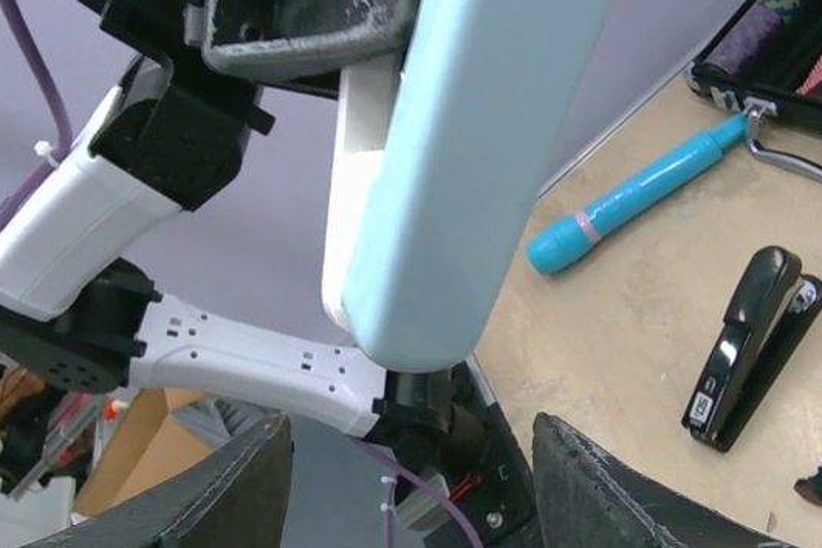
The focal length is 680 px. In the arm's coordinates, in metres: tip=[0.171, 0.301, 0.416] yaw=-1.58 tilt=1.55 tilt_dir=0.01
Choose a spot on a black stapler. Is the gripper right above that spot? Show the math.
Black stapler: at (780, 296)
Spot straight below the gripper: below the image
Error right in the image ≈ 0.072 m
Error up in the image ≈ 0.258 m
Image right, in the arm's axes = (cos(yaw), sin(yaw)) = (cos(-1.58), sin(-1.58)) = (-0.009, -1.000)
Image up, in the arm's axes = (-sin(yaw), cos(yaw)) = (1.000, -0.009)
Move = error right * image right + error up * image up = 0.072 * (-0.009, -1.000) + 0.258 * (1.000, -0.009) = (0.257, -0.074) m
New position = tip + move = (0.171, 0.301) + (0.257, -0.074) = (0.428, 0.227) m
Length of the move = sqrt(0.257^2 + (-0.074)^2) = 0.267 m
Lined up (within 0.02 m)? 0.267 >= 0.02, so no
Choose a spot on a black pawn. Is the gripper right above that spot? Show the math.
Black pawn: at (813, 486)
Spot straight below the gripper: below the image
Error right in the image ≈ 0.036 m
Error up in the image ≈ 0.141 m
Image right, in the arm's axes = (cos(yaw), sin(yaw)) = (cos(-1.58), sin(-1.58)) = (-0.009, -1.000)
Image up, in the arm's axes = (-sin(yaw), cos(yaw)) = (1.000, -0.009)
Move = error right * image right + error up * image up = 0.036 * (-0.009, -1.000) + 0.141 * (1.000, -0.009) = (0.141, -0.037) m
New position = tip + move = (0.171, 0.301) + (0.141, -0.037) = (0.312, 0.264) m
Length of the move = sqrt(0.141^2 + (-0.037)^2) = 0.146 m
Lined up (within 0.02 m)? 0.146 >= 0.02, so no
